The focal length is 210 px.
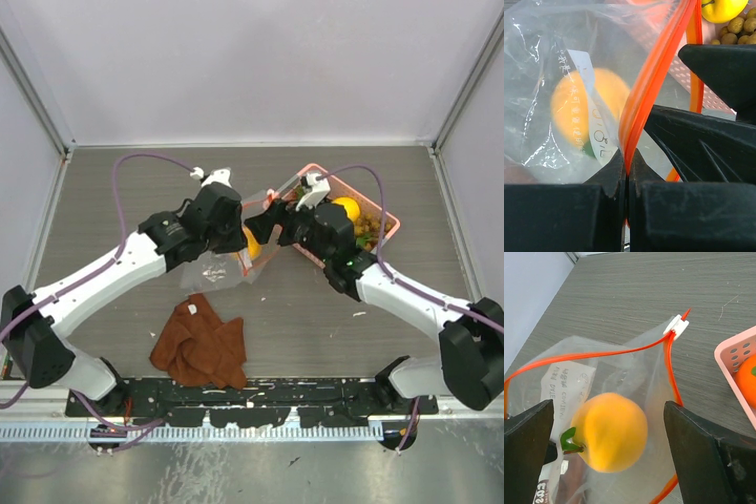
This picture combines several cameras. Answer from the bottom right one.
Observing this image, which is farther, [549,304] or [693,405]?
[549,304]

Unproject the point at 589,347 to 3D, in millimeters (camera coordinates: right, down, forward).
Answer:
(-97, -72, 487)

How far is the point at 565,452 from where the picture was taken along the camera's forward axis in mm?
166

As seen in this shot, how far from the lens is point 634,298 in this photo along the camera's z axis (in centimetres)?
49.2

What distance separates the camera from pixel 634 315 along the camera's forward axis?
18.41 inches

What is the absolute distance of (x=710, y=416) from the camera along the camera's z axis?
0.31 meters

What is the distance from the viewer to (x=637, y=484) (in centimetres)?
31.3

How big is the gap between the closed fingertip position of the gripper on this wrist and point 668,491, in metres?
0.20

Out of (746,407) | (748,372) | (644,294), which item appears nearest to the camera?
(746,407)

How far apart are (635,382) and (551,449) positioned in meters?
0.25

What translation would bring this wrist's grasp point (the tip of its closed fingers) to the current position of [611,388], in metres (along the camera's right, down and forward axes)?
(-0.020, 0.002, 0.259)

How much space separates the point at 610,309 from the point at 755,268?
301mm

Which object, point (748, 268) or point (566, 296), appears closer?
point (748, 268)

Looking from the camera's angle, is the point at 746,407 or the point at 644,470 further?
the point at 644,470

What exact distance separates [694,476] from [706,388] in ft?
0.81

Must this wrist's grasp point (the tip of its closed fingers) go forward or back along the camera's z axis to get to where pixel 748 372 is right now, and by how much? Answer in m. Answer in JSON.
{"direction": "forward", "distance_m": 0.106}

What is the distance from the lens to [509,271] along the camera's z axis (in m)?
0.60

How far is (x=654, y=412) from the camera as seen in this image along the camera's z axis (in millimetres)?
350

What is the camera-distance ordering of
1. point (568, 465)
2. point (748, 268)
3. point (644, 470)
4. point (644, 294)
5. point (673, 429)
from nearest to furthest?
point (673, 429) < point (644, 470) < point (568, 465) < point (748, 268) < point (644, 294)

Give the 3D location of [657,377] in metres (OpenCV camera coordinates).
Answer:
(0.048, -0.001, 0.374)

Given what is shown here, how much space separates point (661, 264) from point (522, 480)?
1.745ft

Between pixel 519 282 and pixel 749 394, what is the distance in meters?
0.70

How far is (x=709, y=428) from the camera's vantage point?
0.10 metres

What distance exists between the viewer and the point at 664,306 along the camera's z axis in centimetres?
43.8

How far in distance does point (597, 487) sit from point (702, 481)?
11.65 inches

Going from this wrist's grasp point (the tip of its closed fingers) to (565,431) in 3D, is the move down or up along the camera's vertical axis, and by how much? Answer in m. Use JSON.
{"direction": "down", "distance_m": 0.025}

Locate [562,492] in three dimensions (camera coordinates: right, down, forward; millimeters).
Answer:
(-114, 194, 336)
